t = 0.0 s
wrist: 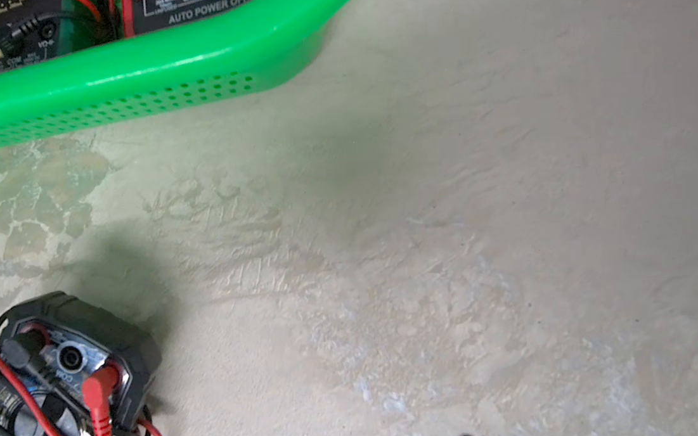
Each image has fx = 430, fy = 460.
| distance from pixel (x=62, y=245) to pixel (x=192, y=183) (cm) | 8.3 |
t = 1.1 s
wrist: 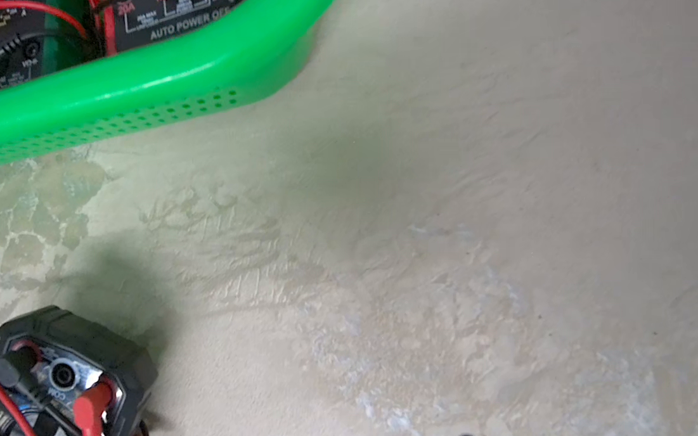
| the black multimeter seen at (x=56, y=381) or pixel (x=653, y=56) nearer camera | black multimeter seen at (x=56, y=381) |
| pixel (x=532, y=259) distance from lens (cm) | 19.4 |
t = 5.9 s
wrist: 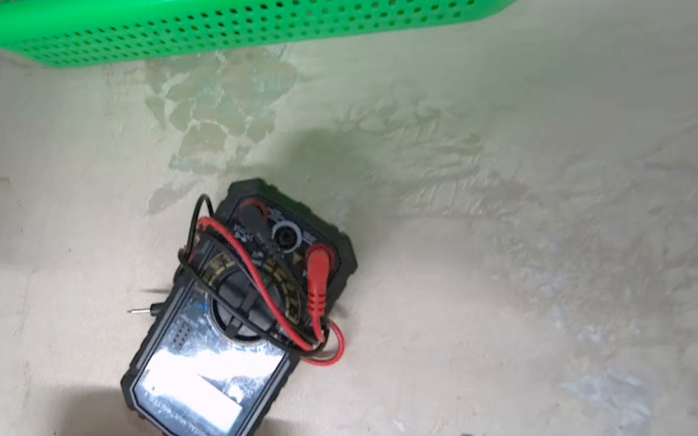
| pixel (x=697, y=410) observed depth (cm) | 20.8 |
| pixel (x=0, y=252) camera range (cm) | 24.7 |
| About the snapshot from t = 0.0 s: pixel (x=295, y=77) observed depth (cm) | 21.9 |
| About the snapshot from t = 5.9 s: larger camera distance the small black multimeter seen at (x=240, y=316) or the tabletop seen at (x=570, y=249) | tabletop |
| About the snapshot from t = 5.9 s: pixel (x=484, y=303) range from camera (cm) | 22.1 |
